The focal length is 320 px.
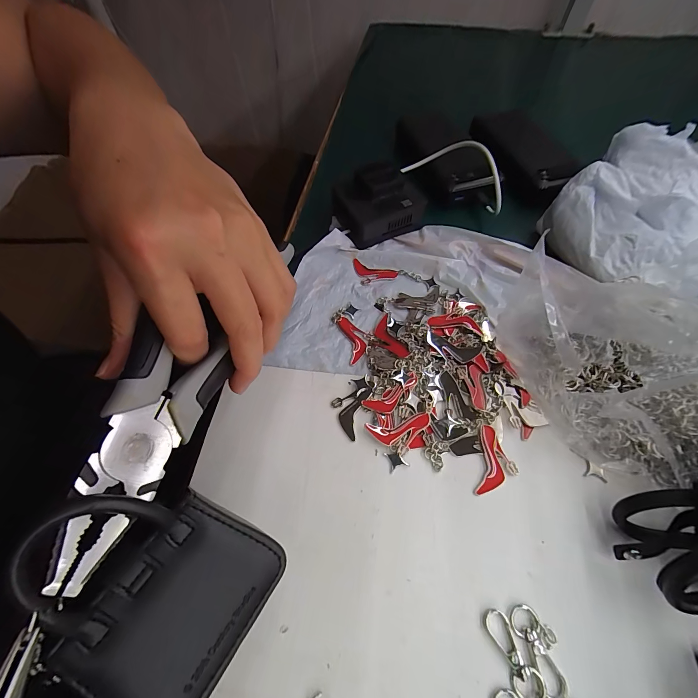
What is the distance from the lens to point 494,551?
199mm

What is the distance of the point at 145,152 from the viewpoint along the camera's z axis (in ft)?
0.47

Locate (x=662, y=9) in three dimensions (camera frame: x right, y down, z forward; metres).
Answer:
(0.556, -0.602, 0.564)

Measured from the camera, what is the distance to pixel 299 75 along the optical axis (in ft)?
3.13

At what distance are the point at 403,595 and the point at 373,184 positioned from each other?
0.33m

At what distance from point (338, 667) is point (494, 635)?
0.09 metres

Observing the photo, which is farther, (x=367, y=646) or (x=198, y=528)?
(x=367, y=646)

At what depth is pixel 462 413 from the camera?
238 mm

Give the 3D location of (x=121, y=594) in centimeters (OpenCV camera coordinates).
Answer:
(-8.8, 9.5, 12.3)

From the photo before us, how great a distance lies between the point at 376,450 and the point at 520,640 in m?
0.13

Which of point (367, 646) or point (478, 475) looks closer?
point (367, 646)

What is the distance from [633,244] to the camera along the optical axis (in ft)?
0.87

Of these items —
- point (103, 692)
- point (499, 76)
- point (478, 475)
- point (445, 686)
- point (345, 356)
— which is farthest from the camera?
point (499, 76)

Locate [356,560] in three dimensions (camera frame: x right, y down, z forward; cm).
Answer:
(0.4, 13.1, 19.7)

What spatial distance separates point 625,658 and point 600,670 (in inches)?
0.65

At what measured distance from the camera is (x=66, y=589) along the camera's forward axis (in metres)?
0.11

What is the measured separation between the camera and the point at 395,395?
241mm

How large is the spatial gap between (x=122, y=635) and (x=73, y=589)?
0.084 feet

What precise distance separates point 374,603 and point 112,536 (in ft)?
0.48

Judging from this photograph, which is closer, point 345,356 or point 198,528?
point 198,528

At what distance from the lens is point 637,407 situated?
22.0 centimetres

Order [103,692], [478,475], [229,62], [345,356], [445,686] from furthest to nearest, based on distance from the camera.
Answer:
1. [229,62]
2. [345,356]
3. [478,475]
4. [445,686]
5. [103,692]

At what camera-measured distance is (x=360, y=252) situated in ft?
1.04
